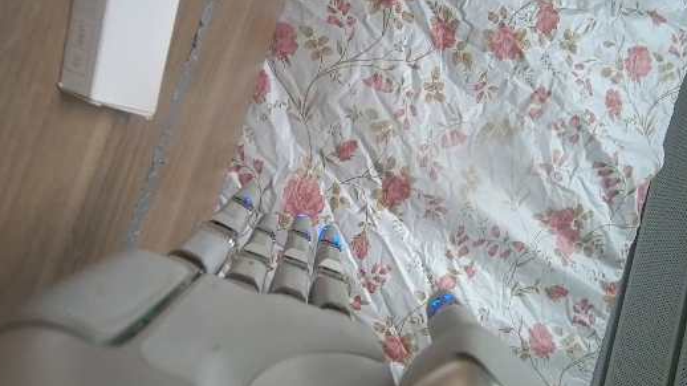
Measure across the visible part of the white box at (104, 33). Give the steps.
True span: about 5.5 cm
Edges: (69, 26), (169, 48)
Span in pixels = sqrt((169 - 69)^2 + (48 - 26)^2) = 102 px
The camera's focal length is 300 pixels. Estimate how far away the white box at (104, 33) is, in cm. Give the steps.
Depth = focal length * true span / span in pixels = 300 * 5.5 / 102 = 16.2 cm
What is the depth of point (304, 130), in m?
0.540
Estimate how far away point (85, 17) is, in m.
0.135
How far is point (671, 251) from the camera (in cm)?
115.0
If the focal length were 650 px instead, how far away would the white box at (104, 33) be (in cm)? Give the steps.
Depth = focal length * true span / span in pixels = 650 * 5.5 / 102 = 35.0 cm
